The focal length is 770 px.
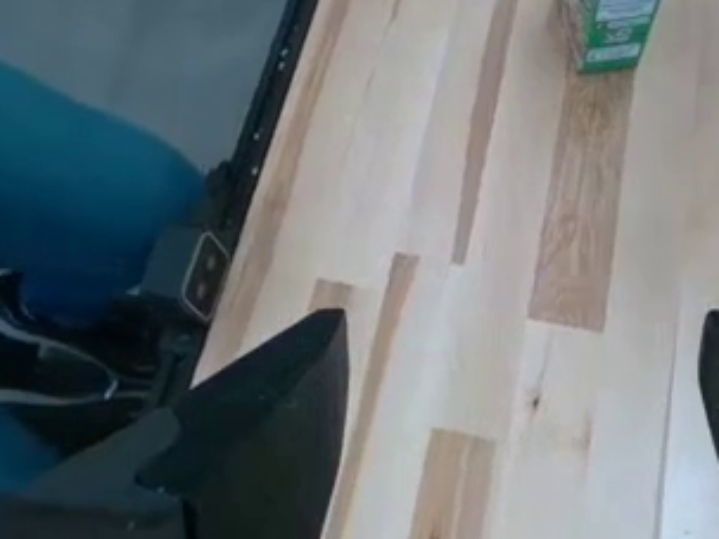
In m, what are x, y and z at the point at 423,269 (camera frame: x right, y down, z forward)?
(0.041, 0.000, 0.481)

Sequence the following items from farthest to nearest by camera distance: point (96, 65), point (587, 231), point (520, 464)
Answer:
1. point (96, 65)
2. point (587, 231)
3. point (520, 464)

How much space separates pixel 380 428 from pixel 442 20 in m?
0.293

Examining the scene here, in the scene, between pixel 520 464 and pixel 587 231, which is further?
pixel 587 231

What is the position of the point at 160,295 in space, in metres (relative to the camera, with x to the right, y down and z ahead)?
(-0.106, 0.013, 0.435)

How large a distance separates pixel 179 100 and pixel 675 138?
1.197 meters

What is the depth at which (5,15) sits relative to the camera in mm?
1649

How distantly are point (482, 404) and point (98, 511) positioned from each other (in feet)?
1.349

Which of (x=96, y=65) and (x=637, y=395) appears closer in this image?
(x=637, y=395)

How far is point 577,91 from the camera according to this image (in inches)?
20.31

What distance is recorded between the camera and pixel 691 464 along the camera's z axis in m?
0.423

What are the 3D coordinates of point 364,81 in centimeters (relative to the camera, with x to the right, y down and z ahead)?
(0.5, -13.1, 53.4)

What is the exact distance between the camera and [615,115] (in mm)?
506

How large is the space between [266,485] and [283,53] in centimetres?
50.3

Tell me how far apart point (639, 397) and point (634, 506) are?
0.200 ft

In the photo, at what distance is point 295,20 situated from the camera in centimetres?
55.7

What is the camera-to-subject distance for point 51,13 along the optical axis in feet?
5.383

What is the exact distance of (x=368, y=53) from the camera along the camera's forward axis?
0.543 metres

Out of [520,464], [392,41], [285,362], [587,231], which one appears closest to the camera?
[285,362]

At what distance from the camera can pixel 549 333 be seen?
18.05 inches

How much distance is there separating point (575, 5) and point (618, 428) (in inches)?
10.93

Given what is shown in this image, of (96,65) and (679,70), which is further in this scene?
(96,65)

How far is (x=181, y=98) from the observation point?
5.016 ft
